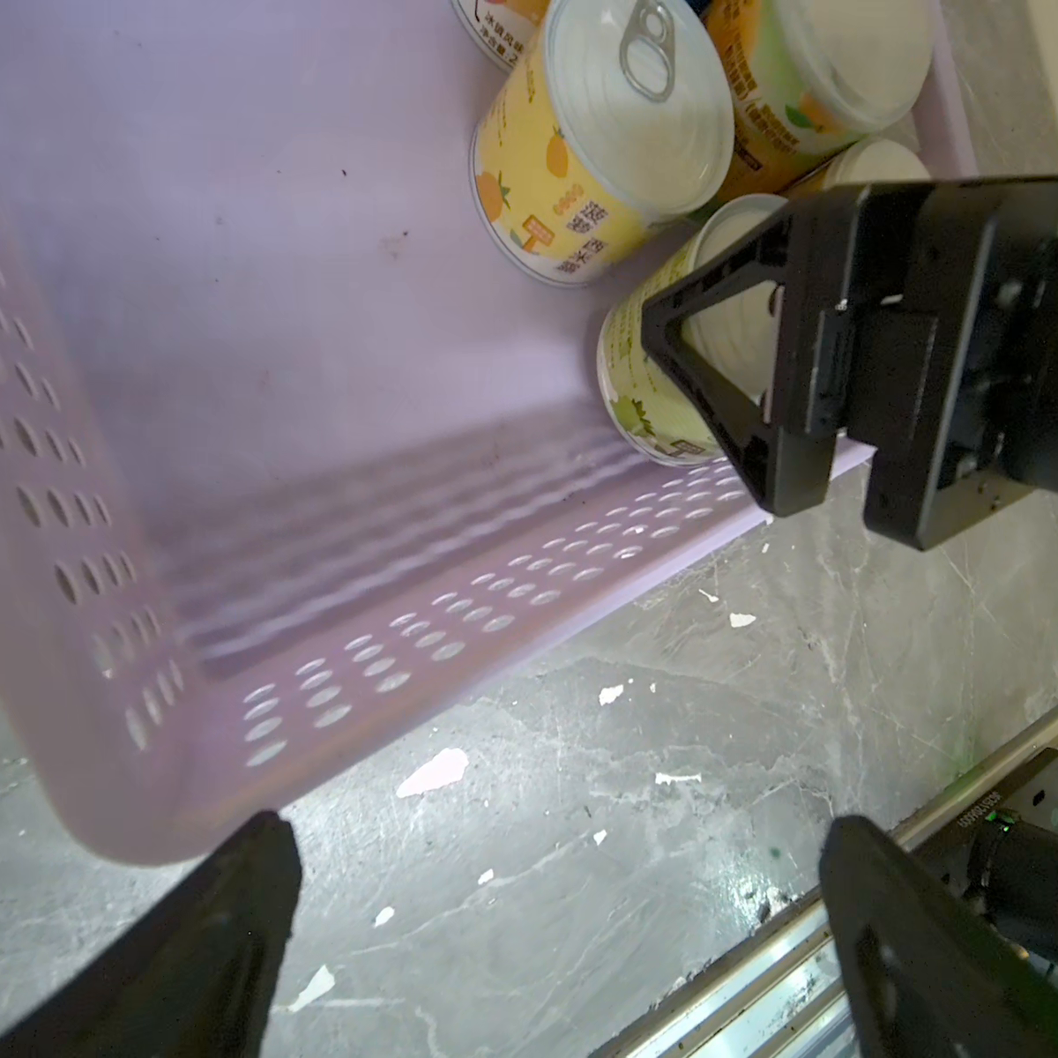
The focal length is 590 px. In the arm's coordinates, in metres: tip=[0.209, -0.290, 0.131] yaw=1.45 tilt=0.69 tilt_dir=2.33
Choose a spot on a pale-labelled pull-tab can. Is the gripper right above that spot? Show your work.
Pale-labelled pull-tab can: pixel (624, 367)
Going straight down, the gripper lands at: (383, 684)
Offset right in the picture ~ 0.082 m
Offset up in the picture ~ 0.108 m
Picture right, in the arm's axes = (cos(yaw), sin(yaw)) = (cos(1.45), sin(1.45)) = (0.121, 0.993)
Picture up, in the arm's axes = (-sin(yaw), cos(yaw)) = (-0.993, 0.121)
Move = offset right * picture right + offset up * picture up = 0.082 * (0.121, 0.993) + 0.108 * (-0.993, 0.121) = (-0.097, 0.094) m
Target = tip + move = (0.209, -0.290) + (-0.097, 0.094) = (0.112, -0.196) m
Length of the move = sqrt((-0.097)**2 + 0.094**2) = 0.135 m
Lined up (within 0.02 m)? 0.135 >= 0.02, so no
